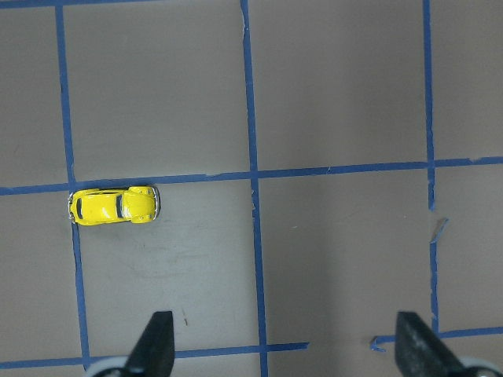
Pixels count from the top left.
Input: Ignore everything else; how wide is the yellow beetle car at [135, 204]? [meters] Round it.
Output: To fit around the yellow beetle car at [135, 204], the fingers should spread 0.04m.
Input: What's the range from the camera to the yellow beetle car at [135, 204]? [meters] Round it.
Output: The z-distance from the camera to the yellow beetle car at [135, 204] is 0.46m.
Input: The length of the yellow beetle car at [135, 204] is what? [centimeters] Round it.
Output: The length of the yellow beetle car at [135, 204] is about 11cm.
